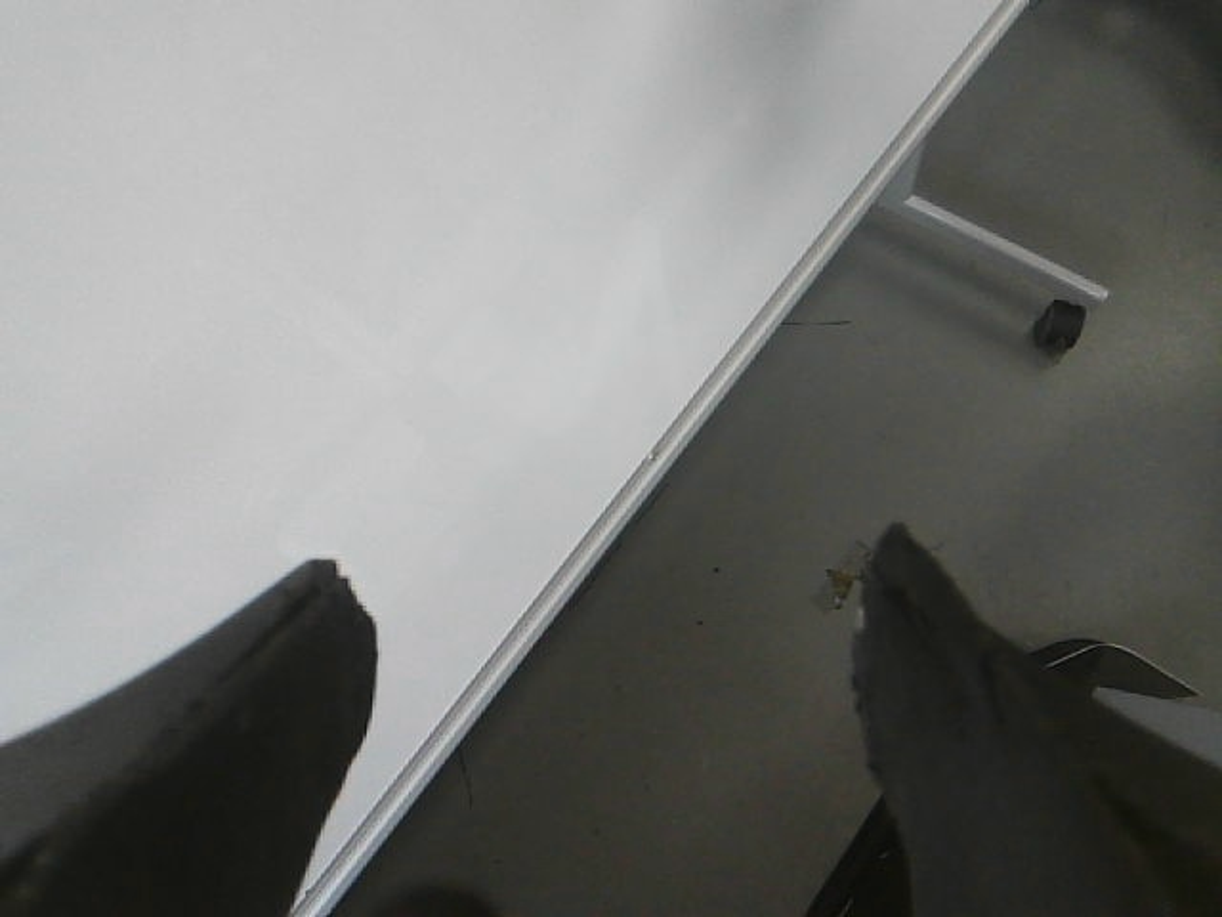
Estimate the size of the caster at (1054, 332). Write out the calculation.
Actual span ≈ 6.8 cm
Opposite edges: (1044, 354), (1071, 301)
Span in the image = sqrt((1071 - 1044)^2 + (354 - 301)^2) = 59 px
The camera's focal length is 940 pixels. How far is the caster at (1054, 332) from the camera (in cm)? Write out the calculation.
Distance = focal length * actual span / span in the image = 940 * 6.8 / 59 = 108.3 cm
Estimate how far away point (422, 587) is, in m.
0.42
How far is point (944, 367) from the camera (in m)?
1.15
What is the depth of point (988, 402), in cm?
112.9
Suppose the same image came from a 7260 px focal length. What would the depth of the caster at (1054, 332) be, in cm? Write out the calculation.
Distance = focal length * actual span / span in the image = 7260 * 6.8 / 59 = 836.7 cm
